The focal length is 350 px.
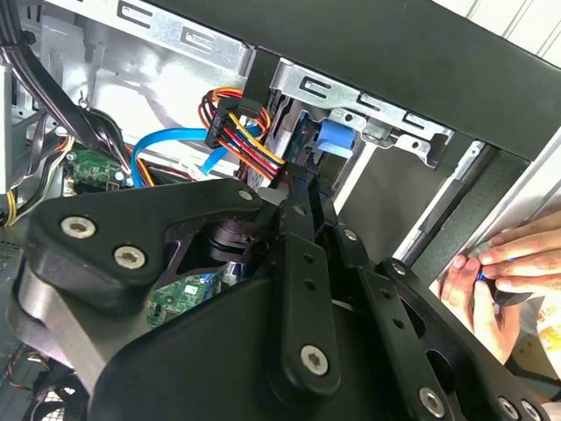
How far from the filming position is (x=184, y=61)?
0.927 feet

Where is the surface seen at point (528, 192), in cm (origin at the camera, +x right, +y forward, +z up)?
(27.1, 37.4, 1.8)

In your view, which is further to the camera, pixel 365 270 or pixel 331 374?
pixel 365 270

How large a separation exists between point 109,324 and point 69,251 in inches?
0.61

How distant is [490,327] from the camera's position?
0.388 m

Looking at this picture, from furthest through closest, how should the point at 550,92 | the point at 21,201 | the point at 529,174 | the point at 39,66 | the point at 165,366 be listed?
the point at 529,174 > the point at 21,201 > the point at 39,66 > the point at 550,92 > the point at 165,366

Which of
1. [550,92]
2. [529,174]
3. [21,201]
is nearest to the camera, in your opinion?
[550,92]

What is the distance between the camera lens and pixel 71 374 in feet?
1.186

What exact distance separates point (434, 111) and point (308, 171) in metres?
0.057

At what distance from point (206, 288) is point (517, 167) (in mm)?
318

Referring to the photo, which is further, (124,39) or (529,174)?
(529,174)

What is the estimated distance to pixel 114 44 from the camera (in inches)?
10.69

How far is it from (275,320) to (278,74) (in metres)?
0.096

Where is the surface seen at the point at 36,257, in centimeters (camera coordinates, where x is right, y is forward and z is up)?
(-4.6, 6.5, -0.9)

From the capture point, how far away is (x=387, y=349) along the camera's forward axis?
0.075m

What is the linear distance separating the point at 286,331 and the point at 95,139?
0.193 m

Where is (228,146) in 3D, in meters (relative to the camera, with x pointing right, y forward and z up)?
(-0.023, 0.162, 0.029)

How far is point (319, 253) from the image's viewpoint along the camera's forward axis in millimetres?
97

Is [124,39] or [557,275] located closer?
[124,39]

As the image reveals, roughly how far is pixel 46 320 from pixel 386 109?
132 mm

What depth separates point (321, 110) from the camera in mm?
155

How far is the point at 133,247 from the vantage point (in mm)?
71

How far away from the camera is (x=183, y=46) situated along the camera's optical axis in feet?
0.409
